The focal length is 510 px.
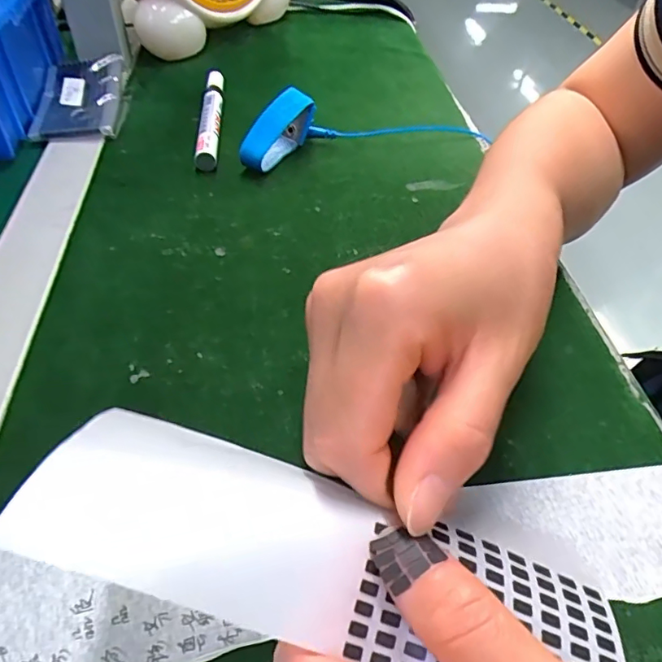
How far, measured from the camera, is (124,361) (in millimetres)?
249

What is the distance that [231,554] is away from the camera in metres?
0.130

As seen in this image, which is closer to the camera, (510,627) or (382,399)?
(510,627)

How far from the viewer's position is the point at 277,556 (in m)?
0.133

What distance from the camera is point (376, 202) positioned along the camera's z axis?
35.3 centimetres

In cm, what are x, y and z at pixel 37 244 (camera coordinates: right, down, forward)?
(-17.2, -5.1, 30.2)

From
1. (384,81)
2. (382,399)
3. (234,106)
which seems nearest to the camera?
(382,399)

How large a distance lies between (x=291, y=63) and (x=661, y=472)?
0.468 metres

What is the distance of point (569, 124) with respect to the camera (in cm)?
29.4

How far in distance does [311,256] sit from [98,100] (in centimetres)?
23.7

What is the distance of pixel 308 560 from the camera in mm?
133

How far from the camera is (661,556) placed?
0.647ft

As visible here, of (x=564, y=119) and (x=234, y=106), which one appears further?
(x=234, y=106)

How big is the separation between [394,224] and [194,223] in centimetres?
12.8

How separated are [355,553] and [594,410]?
0.522 feet

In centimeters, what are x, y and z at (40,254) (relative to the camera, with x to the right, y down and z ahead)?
(-16.9, -4.5, 29.8)

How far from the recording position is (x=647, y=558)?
0.645ft

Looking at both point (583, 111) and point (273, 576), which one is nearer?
point (273, 576)

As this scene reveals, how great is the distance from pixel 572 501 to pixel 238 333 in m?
0.172

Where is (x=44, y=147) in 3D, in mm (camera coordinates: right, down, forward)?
(-213, -136, 381)

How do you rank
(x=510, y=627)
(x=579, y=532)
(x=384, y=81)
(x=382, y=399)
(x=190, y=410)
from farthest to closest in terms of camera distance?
(x=384, y=81) > (x=190, y=410) > (x=579, y=532) > (x=382, y=399) > (x=510, y=627)

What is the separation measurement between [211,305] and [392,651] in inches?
7.69

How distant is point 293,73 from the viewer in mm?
494
